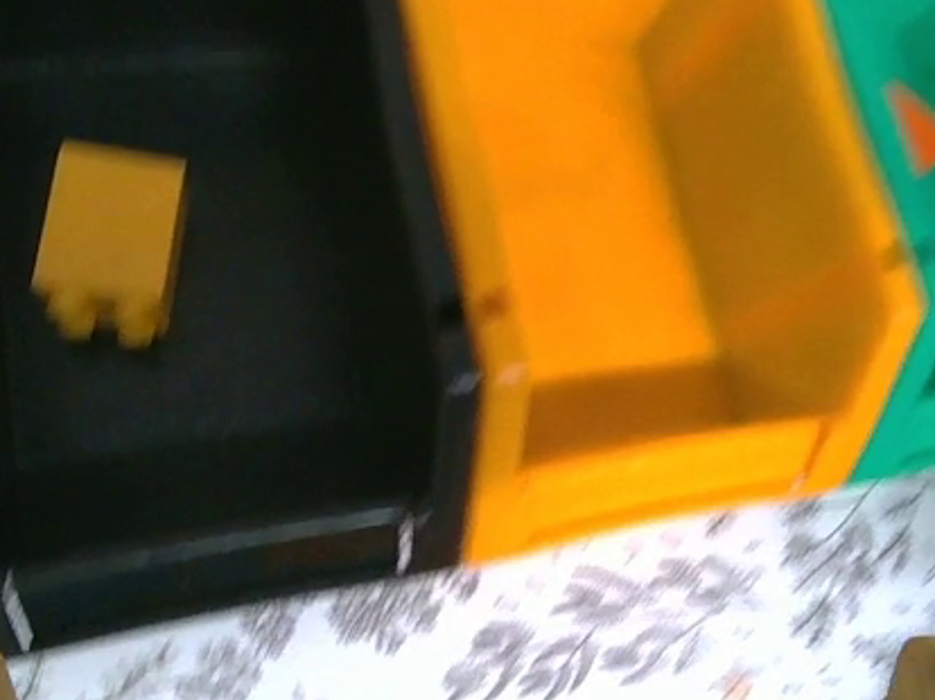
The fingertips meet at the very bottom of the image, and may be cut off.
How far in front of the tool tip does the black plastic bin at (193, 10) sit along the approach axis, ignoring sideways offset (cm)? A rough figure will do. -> 20 centimeters.
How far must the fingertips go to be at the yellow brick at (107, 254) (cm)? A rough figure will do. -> 17 centimeters.
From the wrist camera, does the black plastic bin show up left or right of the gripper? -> Left.
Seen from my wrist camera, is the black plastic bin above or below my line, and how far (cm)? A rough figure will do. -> Up 5 centimeters.
